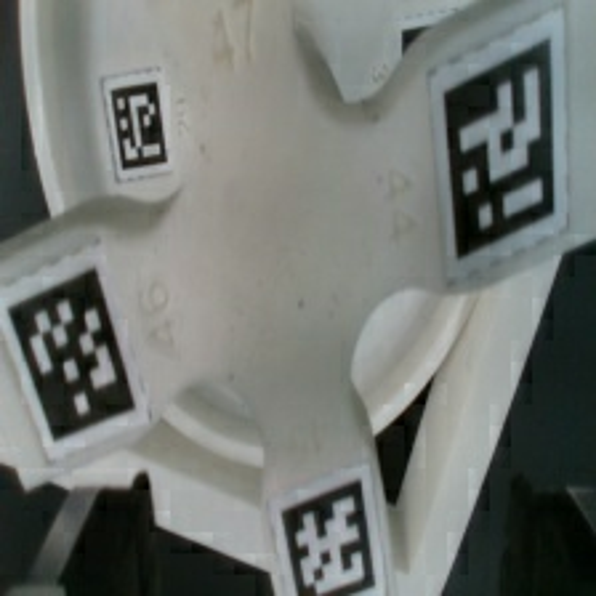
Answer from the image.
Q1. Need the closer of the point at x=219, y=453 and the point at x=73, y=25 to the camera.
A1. The point at x=73, y=25.

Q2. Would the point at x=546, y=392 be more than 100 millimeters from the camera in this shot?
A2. Yes.

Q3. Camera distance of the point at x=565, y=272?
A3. Approx. 212 millimeters.

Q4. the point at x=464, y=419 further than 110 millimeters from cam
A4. Yes.

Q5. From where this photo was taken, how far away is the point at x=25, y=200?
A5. Approx. 192 millimeters.

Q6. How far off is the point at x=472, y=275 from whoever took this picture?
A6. Approx. 87 millimeters.

